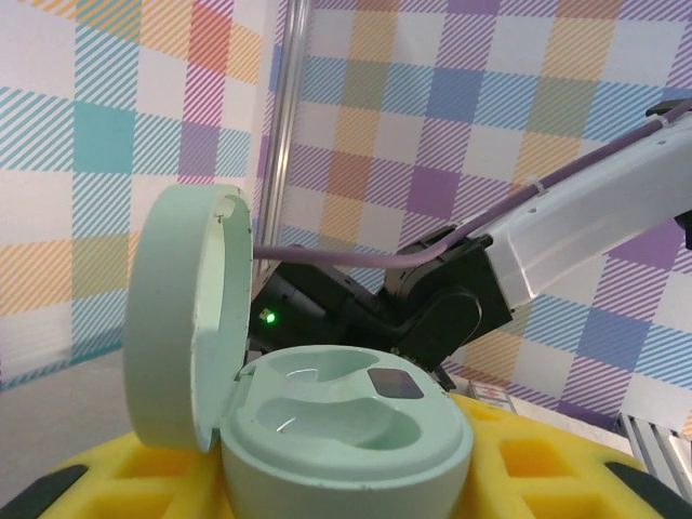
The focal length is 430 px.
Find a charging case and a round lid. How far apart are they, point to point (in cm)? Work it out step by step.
Charging case: at (316, 448), depth ≈ 5.4 cm
Round lid: at (188, 296), depth ≈ 5.5 cm
Gap across the image ≈ 2.5 cm
Depth gap = 5.5 - 5.4 = 0.1 cm
Distance = √(gap across the image² + depth gap²) = √(2.5² + 0.1²) = 2.5 cm
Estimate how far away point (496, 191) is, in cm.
74.8
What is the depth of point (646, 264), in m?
0.666
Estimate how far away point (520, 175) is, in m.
0.728
